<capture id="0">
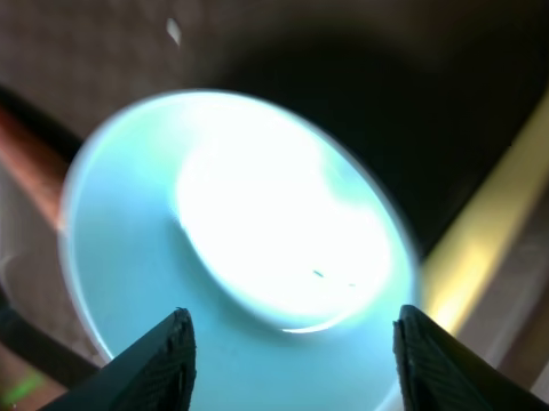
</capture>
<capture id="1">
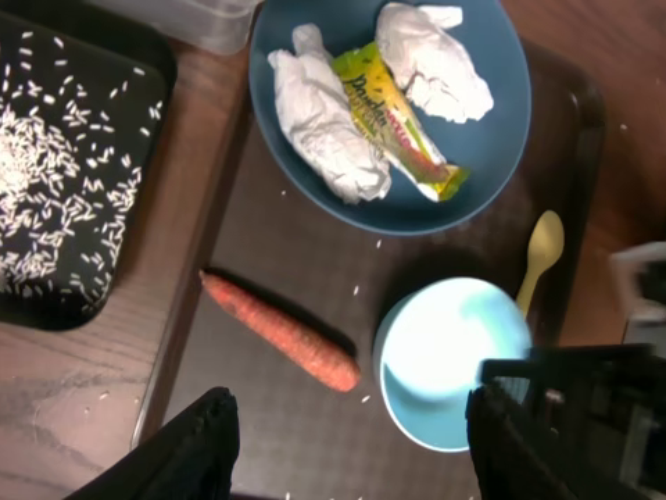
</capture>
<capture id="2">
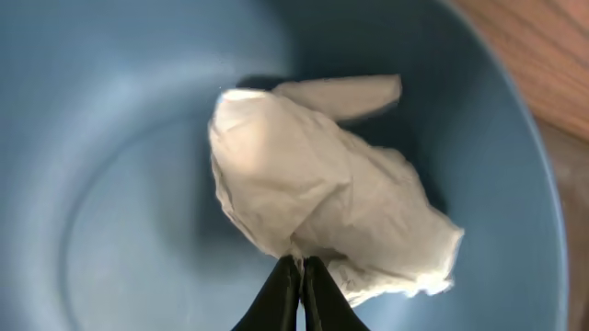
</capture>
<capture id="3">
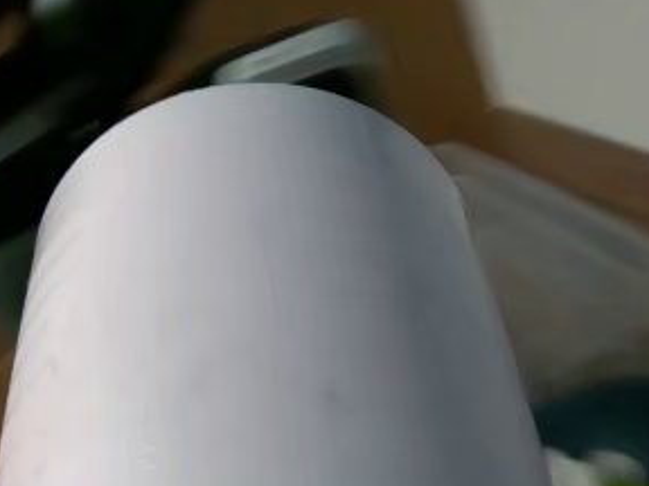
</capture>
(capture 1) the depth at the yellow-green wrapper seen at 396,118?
33.2 cm
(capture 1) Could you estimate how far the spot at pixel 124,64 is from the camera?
29.9 cm
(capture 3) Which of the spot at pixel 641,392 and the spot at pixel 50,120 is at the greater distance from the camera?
the spot at pixel 641,392
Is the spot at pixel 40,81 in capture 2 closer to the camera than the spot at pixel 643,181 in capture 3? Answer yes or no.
yes
